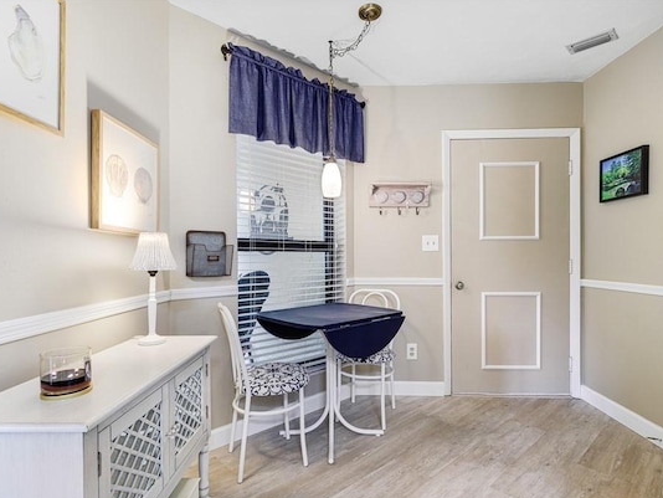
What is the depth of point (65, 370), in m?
0.896
